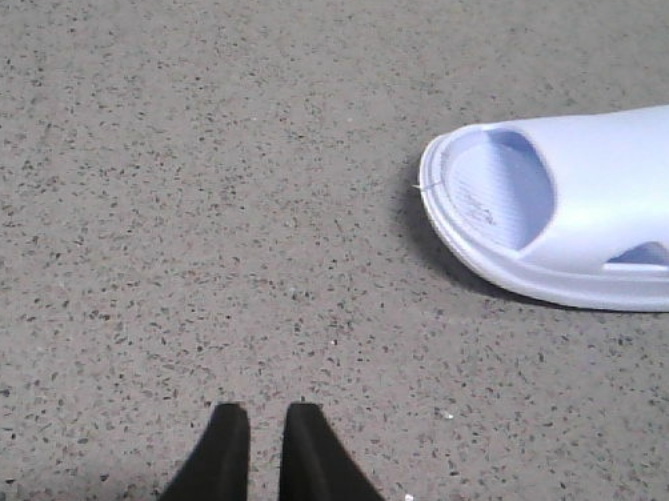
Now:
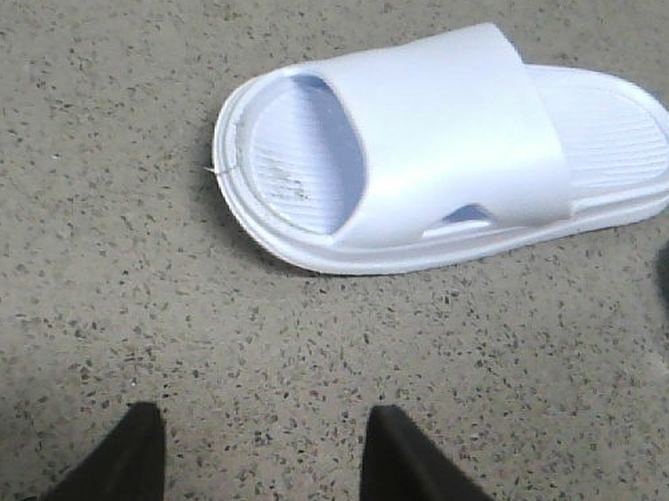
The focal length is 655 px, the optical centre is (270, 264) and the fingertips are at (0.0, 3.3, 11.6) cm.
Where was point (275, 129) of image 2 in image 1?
[471, 169]
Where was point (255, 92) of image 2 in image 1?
[458, 135]
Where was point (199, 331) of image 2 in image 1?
[390, 317]
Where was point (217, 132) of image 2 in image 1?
[425, 158]
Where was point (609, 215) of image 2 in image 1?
out of view
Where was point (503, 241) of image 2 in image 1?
out of view
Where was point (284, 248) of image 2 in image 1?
[474, 255]
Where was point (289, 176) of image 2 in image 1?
[481, 205]
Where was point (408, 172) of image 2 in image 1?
[595, 203]
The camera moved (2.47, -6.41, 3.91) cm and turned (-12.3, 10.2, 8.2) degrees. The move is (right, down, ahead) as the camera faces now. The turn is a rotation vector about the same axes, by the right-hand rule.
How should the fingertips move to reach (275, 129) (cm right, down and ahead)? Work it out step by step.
Match in image 1: (471, 169)
Lens distortion: small
Corrected for the turn = (471, 169) rotated by (12.3, -10.2, -8.2) degrees = (331, 4)
Parallax in y = 4 - 129 = -125 px
Pixels from centre = 4 - 264 = -260 px
Depth = (focal length · move down - pixels from centre · move ahead) / parallax = (655 · (-6.41) - (-260) · 3.91) / (-125) = (-4198.55 - (-1016.6)) / (-125) = -3181.95 / (-125) = 25.5 cm
Right of the camera = (x - centre x) · depth / focal length = (275 - 270) · 25.5 / 655 = 0.2 cm
Down from the camera = (y - centre y) · depth / focal length = (129 - 264) · 25.5 / 655 = -5.3 cm
Offset = (right, down, depth) - fingertips = (0.2, -5.3, 25.5) - (0.0, 3.3, 11.6) = (0.2, -8.6, 13.9) cm
Would the fingertips close on that exact spot? no
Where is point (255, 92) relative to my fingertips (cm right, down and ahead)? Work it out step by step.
Match in image 1: (458, 135)
Lens distortion: small
Corrected for the turn = (458, 135) rotated by (12.3, -10.2, -8.2) degrees = (314, -32)
Parallax in y = -32 - 92 = -124 px
Pixels from centre = -32 - 264 = -296 px
Depth = (focal length · move down - pixels from centre · move ahead) / parallax = (655 · (-6.41) - (-296) · 3.91) / (-124) = (-4198.55 - (-1157.36)) / (-124) = -3041.19 / (-124) = 24.5 cm
Right of the camera = (x - centre x) · depth / focal length = (255 - 270) · 24.5 / 655 = -0.6 cm
Down from the camera = (y - centre y) · depth / focal length = (92 - 264) · 24.5 / 655 = -6.4 cm
Offset = (right, down, depth) - fingertips = (-0.6, -6.4, 24.5) - (0.0, 3.3, 11.6) = (-0.6, -9.7, 12.9) cm
Would the fingertips close on that exact spot? no
